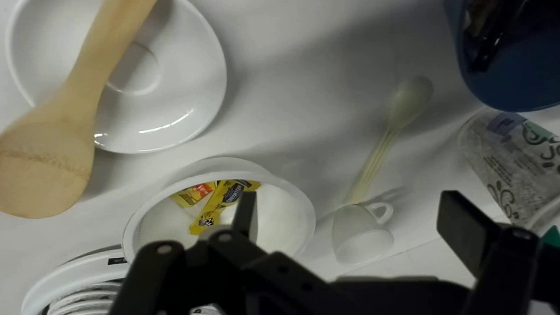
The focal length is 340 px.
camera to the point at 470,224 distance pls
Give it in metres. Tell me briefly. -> Looks like 0.131 meters.
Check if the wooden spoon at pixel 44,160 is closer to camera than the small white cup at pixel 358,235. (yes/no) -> yes
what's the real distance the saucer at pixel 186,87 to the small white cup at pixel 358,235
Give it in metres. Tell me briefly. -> About 0.217 meters apart.
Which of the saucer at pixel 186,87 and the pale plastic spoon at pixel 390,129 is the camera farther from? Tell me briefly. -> The pale plastic spoon is deeper.
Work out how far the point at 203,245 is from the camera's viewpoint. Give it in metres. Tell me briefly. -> I'd say 0.118 meters.
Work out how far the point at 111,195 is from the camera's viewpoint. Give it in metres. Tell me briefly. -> Somewhere near 0.294 meters.
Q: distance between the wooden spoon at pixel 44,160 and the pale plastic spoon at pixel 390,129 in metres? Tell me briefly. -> Looks like 0.274 meters.
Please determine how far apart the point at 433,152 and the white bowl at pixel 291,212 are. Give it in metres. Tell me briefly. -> 0.160 meters
